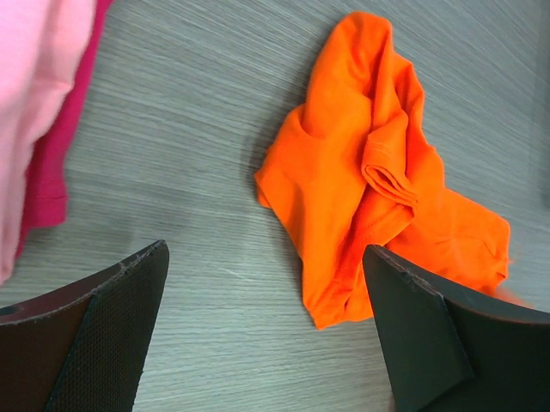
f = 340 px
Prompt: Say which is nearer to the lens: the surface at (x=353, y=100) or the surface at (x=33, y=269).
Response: the surface at (x=33, y=269)

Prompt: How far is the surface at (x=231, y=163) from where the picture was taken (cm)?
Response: approx. 22.6 centimeters

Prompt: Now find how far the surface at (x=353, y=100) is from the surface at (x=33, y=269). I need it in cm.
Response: approx. 21.8 centimeters

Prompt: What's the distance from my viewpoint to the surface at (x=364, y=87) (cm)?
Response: approx. 25.2 centimeters

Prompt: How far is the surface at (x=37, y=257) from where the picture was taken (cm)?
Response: approx. 16.8 centimeters

